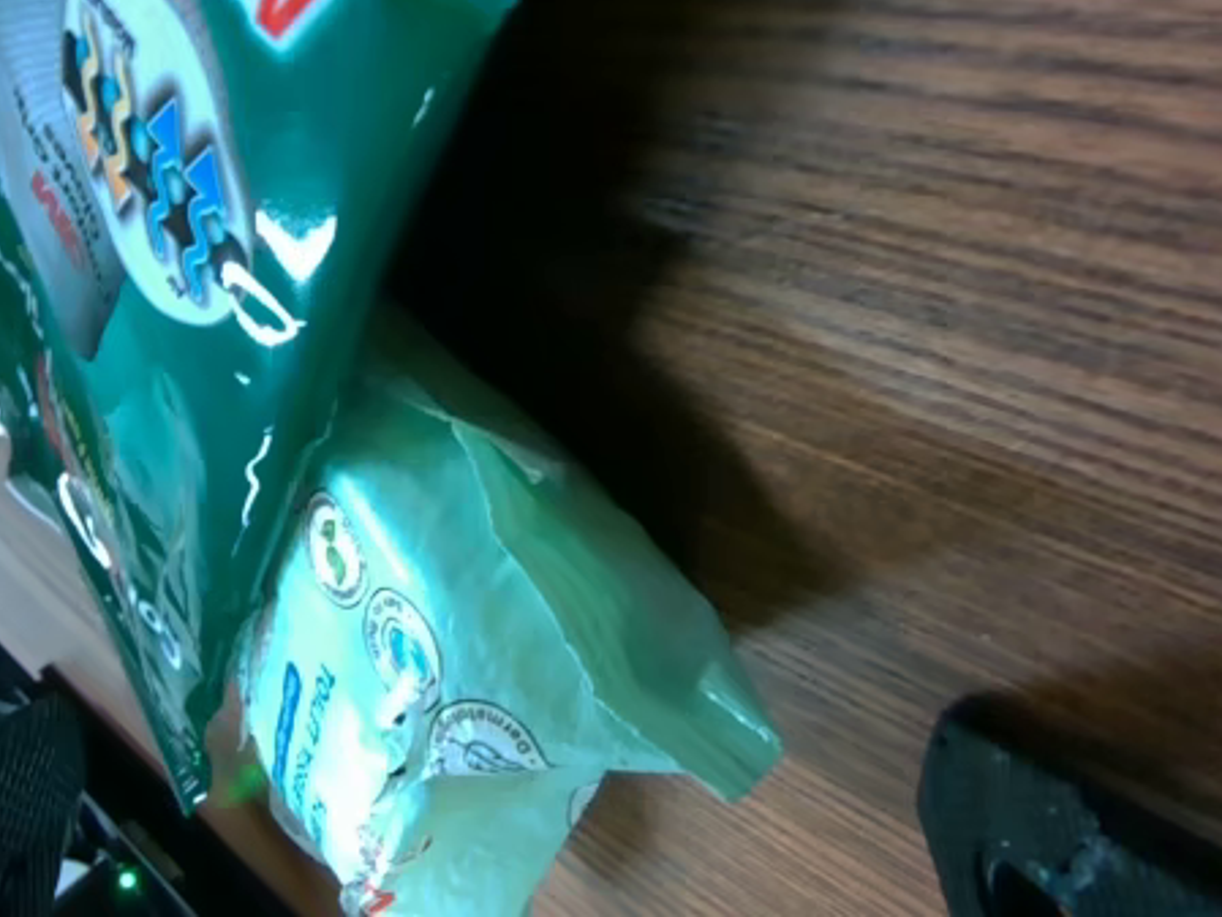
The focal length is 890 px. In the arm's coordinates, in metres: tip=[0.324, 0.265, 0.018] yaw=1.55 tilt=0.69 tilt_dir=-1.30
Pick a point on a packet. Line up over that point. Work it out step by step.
Packet: pixel (491, 659)
Going straight down, the gripper lands at: (501, 748)
Offset right in the image ≈ -0.002 m
Offset up in the image ≈ 0.014 m
Image right, in the arm's axes = (cos(yaw), sin(yaw)) = (cos(1.55), sin(1.55)) = (0.021, 1.000)
Image up, in the arm's axes = (-sin(yaw), cos(yaw)) = (-1.000, 0.021)
Move = offset right × image right + offset up × image up = -0.002 × (0.021, 1.000) + 0.014 × (-1.000, 0.021) = (-0.014, -0.002) m
New position = tip + move = (0.324, 0.265) + (-0.014, -0.002) = (0.310, 0.263) m
Distance to move = √((-0.014)² + (-0.002)²) = 0.014 m
Lined up before moving (within 0.02 m)? 0.014 < 0.02, so yes
